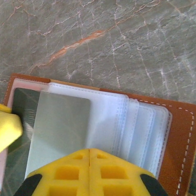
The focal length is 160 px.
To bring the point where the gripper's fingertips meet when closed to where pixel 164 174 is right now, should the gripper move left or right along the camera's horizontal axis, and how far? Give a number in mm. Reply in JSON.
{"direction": "right", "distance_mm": 36}

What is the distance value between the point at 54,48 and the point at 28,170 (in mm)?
99

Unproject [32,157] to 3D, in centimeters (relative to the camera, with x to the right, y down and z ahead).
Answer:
(-4.3, 3.9, 10.3)

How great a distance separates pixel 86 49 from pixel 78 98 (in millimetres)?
45

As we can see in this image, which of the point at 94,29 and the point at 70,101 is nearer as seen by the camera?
the point at 70,101

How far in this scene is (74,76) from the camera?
0.12 meters

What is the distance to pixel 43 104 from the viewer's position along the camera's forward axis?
105 mm

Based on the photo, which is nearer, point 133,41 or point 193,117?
point 193,117

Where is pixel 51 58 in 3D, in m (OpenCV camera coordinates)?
(-0.041, -0.035, 0.139)

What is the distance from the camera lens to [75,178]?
71 millimetres

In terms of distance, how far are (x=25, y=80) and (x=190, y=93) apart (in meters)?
0.12

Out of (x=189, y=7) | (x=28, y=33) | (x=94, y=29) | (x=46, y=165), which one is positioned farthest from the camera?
(x=28, y=33)

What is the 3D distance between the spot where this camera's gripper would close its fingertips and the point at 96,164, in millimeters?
22

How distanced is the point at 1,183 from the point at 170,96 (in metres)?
0.13

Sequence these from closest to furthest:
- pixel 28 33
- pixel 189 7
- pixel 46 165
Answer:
pixel 46 165 < pixel 189 7 < pixel 28 33

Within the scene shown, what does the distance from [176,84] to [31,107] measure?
3.59 inches

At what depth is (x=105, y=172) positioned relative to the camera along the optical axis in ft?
0.23

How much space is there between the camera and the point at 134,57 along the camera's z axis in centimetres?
10.3

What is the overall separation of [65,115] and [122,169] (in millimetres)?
47

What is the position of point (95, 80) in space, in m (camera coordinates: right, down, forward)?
(-0.002, -0.013, 0.113)

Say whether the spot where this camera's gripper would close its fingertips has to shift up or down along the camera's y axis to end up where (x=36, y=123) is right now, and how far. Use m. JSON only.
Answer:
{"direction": "up", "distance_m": 0.017}

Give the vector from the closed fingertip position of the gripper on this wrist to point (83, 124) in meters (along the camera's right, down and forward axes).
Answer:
(-0.005, -0.018, 0.002)

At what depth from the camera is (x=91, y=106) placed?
9.5 centimetres

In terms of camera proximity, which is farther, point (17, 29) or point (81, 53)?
point (17, 29)

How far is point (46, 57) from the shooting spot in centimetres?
14.2

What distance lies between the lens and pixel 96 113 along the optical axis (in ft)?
0.31

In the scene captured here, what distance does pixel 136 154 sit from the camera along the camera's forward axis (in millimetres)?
83
